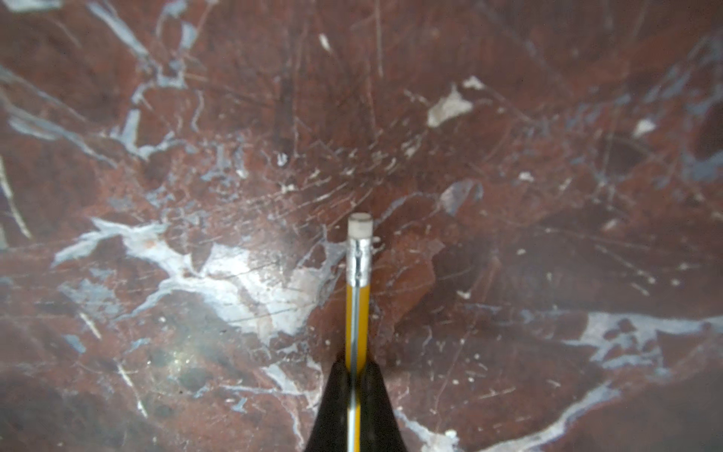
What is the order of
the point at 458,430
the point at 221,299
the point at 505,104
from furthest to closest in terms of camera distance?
1. the point at 458,430
2. the point at 221,299
3. the point at 505,104

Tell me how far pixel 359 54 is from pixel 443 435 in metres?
0.135

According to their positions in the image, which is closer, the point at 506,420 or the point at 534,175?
the point at 534,175

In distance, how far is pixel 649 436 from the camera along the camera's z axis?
0.106 m

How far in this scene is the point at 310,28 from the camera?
2.35 inches

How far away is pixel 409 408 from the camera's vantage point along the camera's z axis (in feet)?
0.338

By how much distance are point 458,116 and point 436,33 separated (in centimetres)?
1.9

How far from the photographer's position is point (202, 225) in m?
0.077

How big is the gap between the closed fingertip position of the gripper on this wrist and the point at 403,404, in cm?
2.6

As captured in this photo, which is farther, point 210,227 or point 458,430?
point 458,430

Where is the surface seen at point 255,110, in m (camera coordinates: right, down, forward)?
(-0.025, -0.028, 0.066)

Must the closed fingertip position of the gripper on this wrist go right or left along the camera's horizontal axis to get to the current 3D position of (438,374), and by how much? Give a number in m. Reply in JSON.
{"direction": "right", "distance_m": 0.032}

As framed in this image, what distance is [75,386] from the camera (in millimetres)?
102

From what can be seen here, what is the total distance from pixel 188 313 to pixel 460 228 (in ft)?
0.311

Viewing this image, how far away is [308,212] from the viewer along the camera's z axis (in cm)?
7.5

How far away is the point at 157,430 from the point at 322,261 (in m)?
0.110

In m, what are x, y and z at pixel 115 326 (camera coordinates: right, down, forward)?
(-0.086, 0.033, 0.091)

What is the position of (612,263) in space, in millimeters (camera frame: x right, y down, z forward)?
(81, 11, 79)

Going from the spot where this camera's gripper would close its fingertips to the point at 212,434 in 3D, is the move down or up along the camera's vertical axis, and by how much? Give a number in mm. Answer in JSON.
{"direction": "down", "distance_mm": 34}

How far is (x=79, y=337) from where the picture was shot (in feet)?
0.307

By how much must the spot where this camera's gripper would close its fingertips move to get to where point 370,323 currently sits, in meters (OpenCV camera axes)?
(0.005, -0.019, -0.006)

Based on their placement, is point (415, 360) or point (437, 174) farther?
point (415, 360)

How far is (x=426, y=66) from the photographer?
0.203ft

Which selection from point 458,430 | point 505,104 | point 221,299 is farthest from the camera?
point 458,430

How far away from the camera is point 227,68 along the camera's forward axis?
63mm

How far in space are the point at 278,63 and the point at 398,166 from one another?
0.127ft

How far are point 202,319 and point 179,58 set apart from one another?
75 mm
